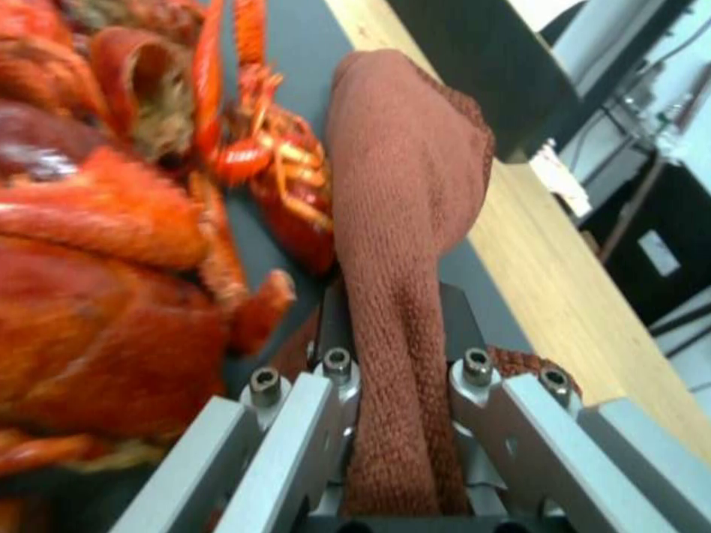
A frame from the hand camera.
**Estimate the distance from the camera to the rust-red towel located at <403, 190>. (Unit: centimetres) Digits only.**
11

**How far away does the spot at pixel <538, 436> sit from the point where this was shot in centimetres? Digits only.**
7

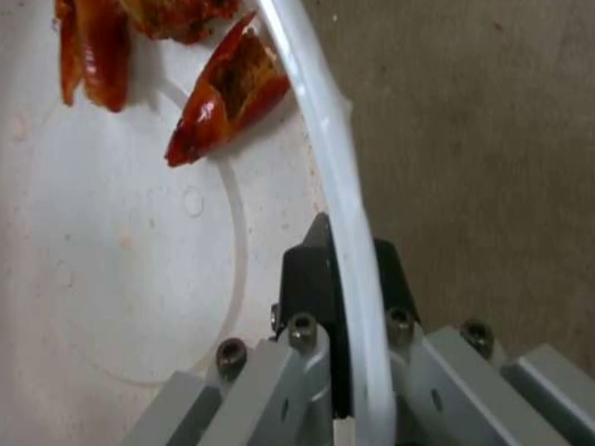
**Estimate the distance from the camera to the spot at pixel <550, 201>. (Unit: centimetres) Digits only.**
65

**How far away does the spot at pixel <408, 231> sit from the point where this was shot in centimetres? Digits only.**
74

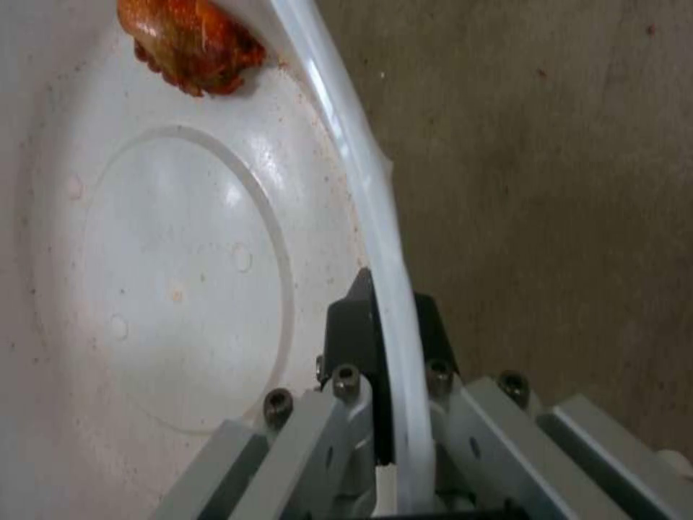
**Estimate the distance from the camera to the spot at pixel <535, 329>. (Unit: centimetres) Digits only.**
73

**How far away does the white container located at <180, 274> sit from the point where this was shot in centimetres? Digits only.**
19

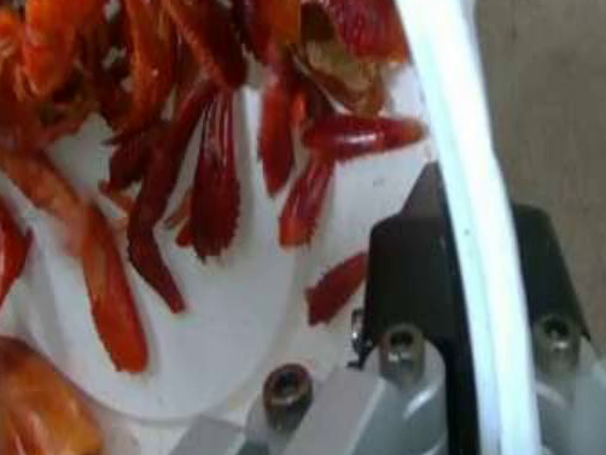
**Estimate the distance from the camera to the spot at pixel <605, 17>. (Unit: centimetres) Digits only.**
62

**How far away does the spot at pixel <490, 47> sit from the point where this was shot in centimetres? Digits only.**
67

